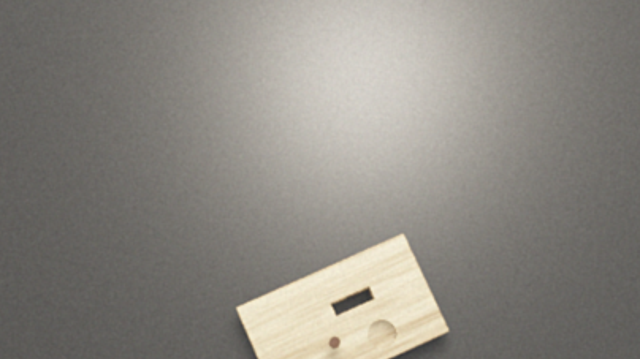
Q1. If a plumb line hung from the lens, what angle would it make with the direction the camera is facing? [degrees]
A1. 13 deg.

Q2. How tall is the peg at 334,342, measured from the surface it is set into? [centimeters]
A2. 1.8 cm.

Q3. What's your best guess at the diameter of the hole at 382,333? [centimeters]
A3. 1.6 cm.

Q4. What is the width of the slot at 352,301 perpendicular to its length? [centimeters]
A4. 0.8 cm.

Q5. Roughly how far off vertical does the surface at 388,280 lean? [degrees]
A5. 90 deg.

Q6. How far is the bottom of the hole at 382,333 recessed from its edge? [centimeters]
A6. 0.6 cm.

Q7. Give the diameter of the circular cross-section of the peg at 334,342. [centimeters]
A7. 0.6 cm.

